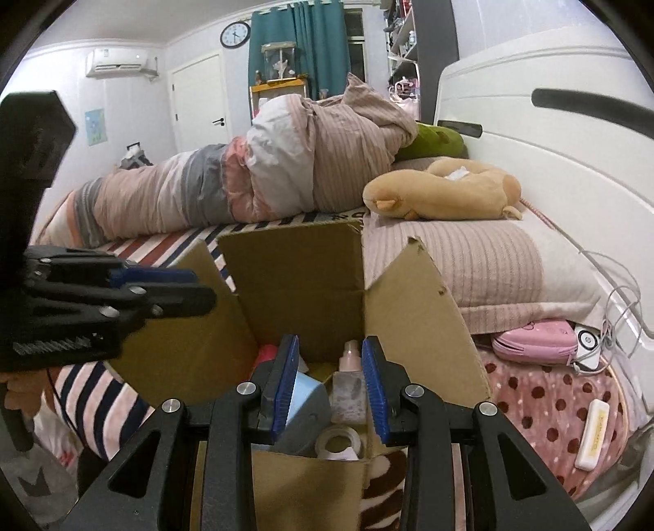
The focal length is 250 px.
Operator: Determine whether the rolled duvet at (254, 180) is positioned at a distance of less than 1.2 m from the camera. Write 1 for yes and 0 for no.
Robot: 1
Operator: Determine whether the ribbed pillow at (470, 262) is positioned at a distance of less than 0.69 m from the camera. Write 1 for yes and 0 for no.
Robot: 1
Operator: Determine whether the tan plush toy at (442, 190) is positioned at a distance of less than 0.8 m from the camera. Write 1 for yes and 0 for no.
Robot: 1
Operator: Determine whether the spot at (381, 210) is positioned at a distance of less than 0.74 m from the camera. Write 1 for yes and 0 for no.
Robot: 1
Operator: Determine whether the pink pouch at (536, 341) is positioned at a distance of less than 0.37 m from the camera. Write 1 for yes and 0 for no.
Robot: 1
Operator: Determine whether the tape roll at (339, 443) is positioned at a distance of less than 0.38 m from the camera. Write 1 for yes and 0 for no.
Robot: 1
